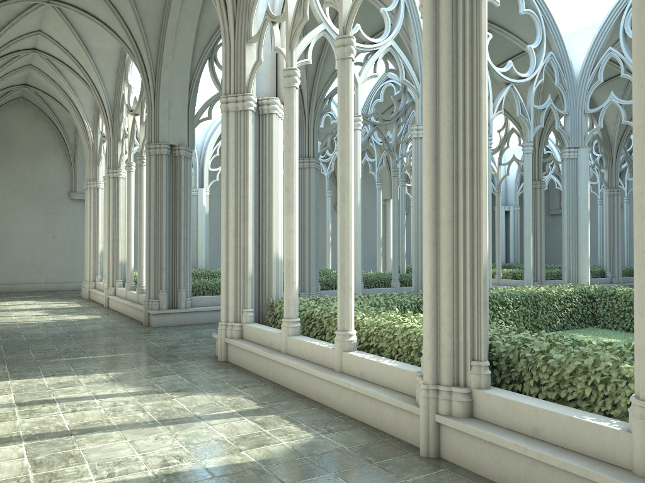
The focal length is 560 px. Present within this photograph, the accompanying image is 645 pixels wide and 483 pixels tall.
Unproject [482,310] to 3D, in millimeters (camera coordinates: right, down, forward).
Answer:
(1287, 556, 4502)

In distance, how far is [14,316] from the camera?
1411 centimetres

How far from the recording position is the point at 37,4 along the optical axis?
537 inches

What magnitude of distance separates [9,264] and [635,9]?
2364 centimetres

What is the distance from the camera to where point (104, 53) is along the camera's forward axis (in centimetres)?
1536

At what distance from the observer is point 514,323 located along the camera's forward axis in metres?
10.5

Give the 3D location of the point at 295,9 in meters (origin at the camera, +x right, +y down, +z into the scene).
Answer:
(-0.34, -2.97, 7.13)

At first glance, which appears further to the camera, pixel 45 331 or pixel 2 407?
pixel 45 331

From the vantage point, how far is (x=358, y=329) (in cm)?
671

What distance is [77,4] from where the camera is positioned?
13185 mm

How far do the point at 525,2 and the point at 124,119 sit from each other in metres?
11.0

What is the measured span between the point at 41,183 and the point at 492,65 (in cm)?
1873

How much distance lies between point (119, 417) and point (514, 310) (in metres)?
7.56

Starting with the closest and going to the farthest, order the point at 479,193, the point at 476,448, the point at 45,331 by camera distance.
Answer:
the point at 476,448
the point at 479,193
the point at 45,331

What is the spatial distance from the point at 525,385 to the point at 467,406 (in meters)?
0.53

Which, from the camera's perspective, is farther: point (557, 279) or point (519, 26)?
point (557, 279)

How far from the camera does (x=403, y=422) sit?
16.3 feet

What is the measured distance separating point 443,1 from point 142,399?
5.14m

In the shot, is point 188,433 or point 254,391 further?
point 254,391

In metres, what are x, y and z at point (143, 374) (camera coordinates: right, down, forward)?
(-2.43, 1.81, 7.59)

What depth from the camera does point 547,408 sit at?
3.92 metres

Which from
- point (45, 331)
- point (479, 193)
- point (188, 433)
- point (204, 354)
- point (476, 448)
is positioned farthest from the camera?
point (45, 331)

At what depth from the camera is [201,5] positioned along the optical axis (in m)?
12.0
